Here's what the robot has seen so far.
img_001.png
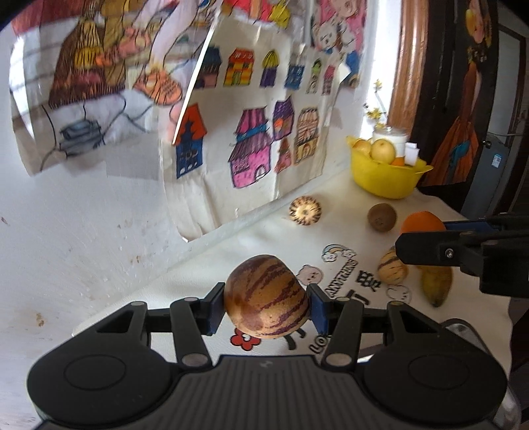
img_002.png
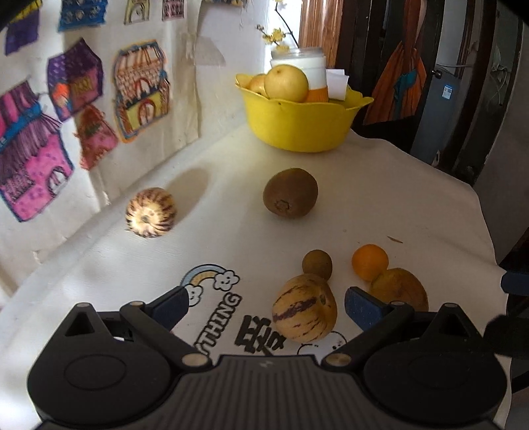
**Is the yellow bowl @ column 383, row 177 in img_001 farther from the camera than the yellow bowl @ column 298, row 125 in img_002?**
yes

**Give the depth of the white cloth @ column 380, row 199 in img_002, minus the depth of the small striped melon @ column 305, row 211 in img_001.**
-8.5 centimetres

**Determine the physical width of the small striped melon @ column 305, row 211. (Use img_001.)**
5.2 centimetres

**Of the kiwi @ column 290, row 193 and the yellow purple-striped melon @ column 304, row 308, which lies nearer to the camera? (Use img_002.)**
the yellow purple-striped melon

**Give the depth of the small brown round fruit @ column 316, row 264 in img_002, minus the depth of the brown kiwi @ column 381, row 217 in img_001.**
-19.3 centimetres

